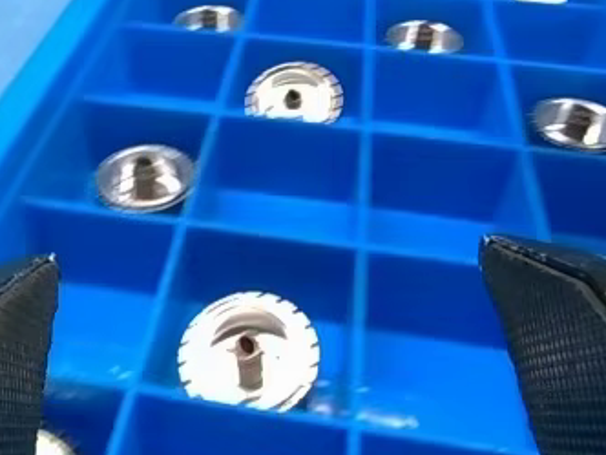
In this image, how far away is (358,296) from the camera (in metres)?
0.212

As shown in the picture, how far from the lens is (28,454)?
87 millimetres

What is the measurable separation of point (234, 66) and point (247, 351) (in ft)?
0.449

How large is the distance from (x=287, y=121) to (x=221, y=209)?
0.042 m

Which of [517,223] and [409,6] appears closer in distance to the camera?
[517,223]

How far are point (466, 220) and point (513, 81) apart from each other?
0.067m

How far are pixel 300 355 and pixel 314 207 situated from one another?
8.6cm

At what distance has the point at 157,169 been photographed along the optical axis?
26.2 centimetres

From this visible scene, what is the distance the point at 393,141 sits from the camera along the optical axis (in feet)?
0.877

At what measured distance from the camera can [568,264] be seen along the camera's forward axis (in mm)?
91

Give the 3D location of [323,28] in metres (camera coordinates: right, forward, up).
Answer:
(0.011, 0.359, 0.100)

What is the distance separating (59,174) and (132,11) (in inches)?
4.32

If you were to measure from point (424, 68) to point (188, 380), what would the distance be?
0.173 m

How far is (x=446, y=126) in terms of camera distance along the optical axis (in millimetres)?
323

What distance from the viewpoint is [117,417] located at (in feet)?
0.622

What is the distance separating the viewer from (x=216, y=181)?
0.915ft

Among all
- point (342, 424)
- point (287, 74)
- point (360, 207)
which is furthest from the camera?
point (287, 74)

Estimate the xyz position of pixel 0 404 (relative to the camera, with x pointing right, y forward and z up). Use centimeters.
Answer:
(-3.3, 7.7, -2.0)

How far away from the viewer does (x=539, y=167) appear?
266mm

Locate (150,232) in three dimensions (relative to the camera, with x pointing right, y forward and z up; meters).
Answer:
(-0.049, 0.229, -0.002)

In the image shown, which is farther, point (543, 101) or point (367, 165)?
point (543, 101)

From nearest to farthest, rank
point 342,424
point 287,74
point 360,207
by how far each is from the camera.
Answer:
point 342,424 → point 360,207 → point 287,74
